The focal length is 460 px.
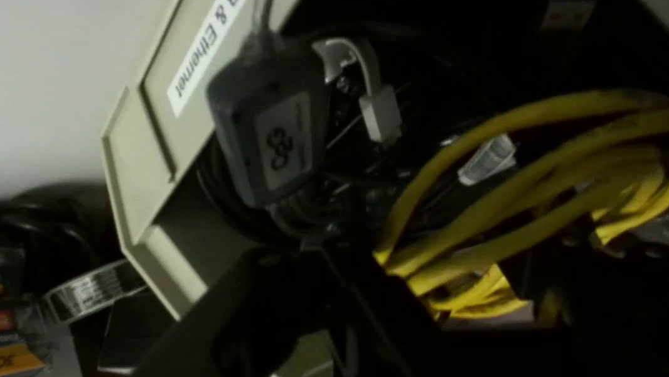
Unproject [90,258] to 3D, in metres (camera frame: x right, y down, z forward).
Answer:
(-0.156, 0.045, 0.305)

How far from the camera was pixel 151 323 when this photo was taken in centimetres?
29.0

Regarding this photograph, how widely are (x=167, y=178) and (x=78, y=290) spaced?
0.508ft

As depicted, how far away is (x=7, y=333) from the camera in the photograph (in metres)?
0.264

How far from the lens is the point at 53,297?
11.51 inches

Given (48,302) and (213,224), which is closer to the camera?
(213,224)

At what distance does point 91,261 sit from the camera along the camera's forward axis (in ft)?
1.005

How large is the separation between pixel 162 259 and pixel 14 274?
12.5 centimetres

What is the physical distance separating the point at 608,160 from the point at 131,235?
0.196 m

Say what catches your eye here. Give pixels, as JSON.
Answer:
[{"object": "yellow cable", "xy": [480, 219]}]

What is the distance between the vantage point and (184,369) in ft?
0.274

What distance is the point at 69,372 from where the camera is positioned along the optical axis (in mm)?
346

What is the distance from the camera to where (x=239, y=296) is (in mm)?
104

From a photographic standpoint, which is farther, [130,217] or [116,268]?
[116,268]

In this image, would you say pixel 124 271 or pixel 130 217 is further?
pixel 124 271

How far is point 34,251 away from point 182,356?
25.5 cm

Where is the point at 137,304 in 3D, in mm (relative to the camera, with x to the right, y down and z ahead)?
(-125, 74, 299)

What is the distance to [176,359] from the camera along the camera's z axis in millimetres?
86
